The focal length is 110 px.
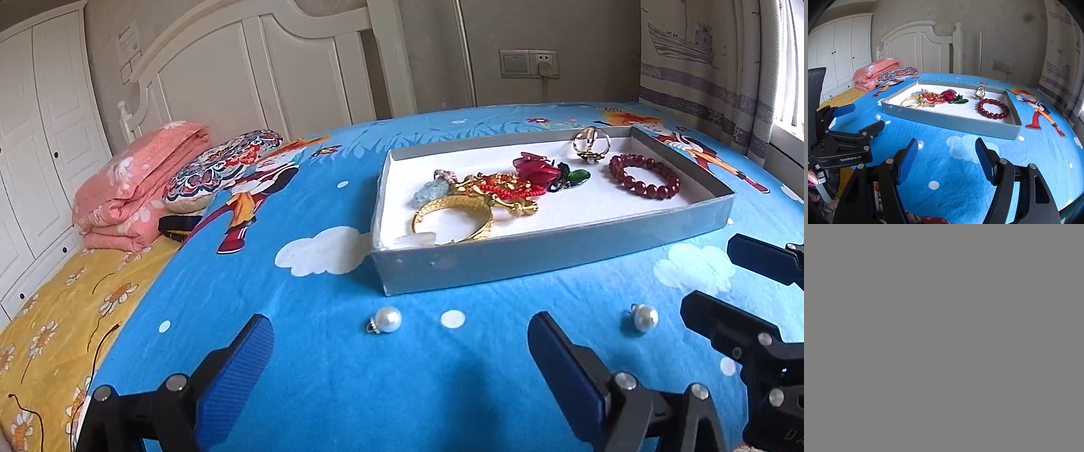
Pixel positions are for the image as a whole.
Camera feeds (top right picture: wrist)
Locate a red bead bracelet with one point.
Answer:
(993, 108)

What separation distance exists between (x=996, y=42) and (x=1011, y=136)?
0.807m

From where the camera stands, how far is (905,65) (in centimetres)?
113.9

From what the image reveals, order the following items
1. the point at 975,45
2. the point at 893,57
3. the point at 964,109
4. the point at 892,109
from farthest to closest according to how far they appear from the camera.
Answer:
the point at 893,57
the point at 975,45
the point at 964,109
the point at 892,109

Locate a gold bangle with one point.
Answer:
(910,102)

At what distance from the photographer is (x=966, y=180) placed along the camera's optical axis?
0.352 ft

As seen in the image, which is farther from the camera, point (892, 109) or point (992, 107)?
point (992, 107)

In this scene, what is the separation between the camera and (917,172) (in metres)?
0.117

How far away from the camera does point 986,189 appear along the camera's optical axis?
3.68 inches

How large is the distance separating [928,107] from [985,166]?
0.195 metres

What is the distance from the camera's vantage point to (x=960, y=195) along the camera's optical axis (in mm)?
91

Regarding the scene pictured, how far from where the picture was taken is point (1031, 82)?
62.3cm

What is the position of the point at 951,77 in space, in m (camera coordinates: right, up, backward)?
(0.022, 0.174, -0.493)

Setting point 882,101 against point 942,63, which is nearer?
point 882,101

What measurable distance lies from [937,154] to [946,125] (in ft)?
0.185

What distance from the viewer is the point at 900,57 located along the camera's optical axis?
1109 millimetres

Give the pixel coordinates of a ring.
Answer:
(980, 92)

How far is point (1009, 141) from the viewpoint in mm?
156

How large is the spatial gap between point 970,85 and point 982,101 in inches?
2.98

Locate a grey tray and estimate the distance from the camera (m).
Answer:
(946, 121), 0.178 m

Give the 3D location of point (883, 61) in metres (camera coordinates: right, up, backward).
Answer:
(-0.730, 0.608, -0.968)
